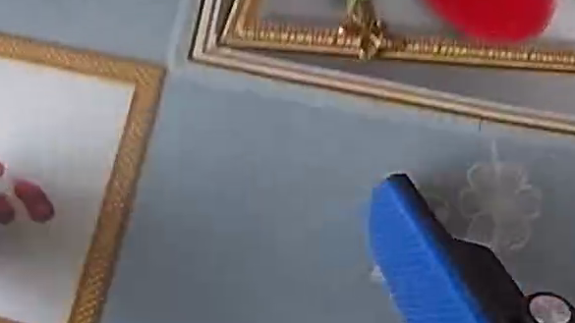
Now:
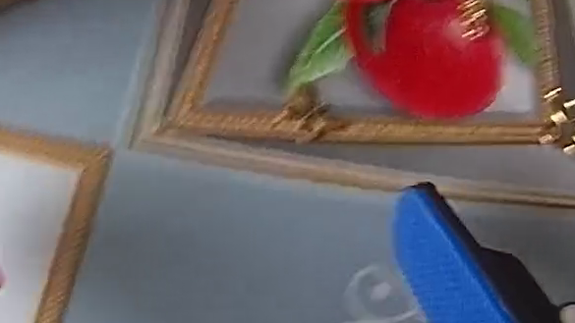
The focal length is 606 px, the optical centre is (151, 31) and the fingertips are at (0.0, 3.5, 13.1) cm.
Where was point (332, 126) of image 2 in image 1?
[390, 45]
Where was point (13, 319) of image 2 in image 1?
[65, 250]
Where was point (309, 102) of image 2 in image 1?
[366, 19]
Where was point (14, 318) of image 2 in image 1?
[67, 249]
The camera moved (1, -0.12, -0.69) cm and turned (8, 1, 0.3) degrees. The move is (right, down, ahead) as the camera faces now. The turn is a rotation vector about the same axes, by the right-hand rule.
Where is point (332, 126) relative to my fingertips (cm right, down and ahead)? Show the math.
Match in image 1: (390, 45)
Lens distortion: too large to triangulate
Depth ~ 13.9 cm
Right of the camera ~ 4.3 cm
Down from the camera ~ 2.3 cm
From the fingertips = (right, down, depth) - fingertips = (4.3, 2.3, 13.9) - (0.0, 3.5, 13.1) = (4.3, -1.2, 0.8) cm
Would closing now pinch that exact spot? maybe
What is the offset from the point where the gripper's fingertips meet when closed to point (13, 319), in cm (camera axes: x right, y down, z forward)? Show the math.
Match in image 1: (65, 250)
Lens distortion: too large to triangulate
Depth ~ 11.2 cm
Right of the camera ~ -2.8 cm
Down from the camera ~ 5.9 cm
From the fingertips = (right, down, depth) - fingertips = (-2.8, 5.9, 11.2) - (0.0, 3.5, 13.1) = (-2.8, 2.4, -1.9) cm
Would closing now pinch that exact spot? no
